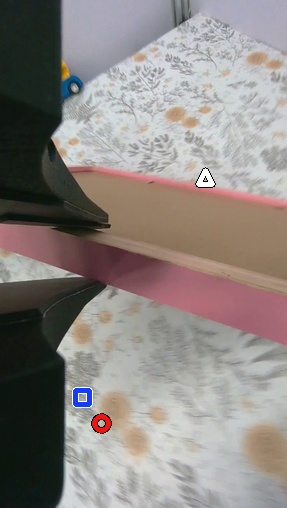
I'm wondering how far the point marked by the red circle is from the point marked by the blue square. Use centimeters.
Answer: Measured point to point, the point marked by the blue square and the point marked by the red circle are 4.0 cm apart.
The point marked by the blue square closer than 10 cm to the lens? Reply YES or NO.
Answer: NO.
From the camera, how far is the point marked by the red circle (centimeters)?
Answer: From the lens, the point marked by the red circle is about 32.5 cm away.
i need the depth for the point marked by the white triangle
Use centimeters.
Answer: The distance between the lens and the point marked by the white triangle is 44.5 cm.
